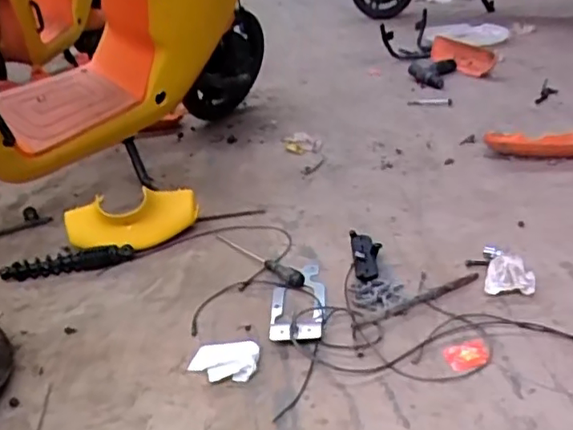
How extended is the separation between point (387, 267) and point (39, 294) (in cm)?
72.8

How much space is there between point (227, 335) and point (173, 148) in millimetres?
958

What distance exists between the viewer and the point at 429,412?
0.885 meters

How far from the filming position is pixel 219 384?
959 millimetres

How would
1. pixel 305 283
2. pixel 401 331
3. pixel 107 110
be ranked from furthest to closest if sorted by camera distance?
pixel 107 110
pixel 305 283
pixel 401 331

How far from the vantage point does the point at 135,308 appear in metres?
1.185

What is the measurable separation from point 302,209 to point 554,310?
61.1 cm

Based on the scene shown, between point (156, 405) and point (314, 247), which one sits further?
point (314, 247)

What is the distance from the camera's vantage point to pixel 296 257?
4.192ft

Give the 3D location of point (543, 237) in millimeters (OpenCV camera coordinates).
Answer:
(567, 49, 1318)

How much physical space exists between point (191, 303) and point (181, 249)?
200 mm

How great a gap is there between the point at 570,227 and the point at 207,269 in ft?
2.754

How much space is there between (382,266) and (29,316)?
2.358ft

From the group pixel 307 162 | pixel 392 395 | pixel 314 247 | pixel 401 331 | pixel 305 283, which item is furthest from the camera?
pixel 307 162

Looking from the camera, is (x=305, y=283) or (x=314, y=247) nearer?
(x=305, y=283)

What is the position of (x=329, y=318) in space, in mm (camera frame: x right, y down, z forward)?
(79, 189, 1089)

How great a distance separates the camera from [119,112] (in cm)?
147.3

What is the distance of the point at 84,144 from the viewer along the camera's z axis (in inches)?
57.13

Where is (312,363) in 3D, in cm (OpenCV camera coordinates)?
(4.4, 24.4, 98.6)

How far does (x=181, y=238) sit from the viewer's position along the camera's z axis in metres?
1.393

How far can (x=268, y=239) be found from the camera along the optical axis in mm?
1380

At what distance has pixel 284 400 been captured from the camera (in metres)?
0.921

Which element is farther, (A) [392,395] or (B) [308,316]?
(B) [308,316]
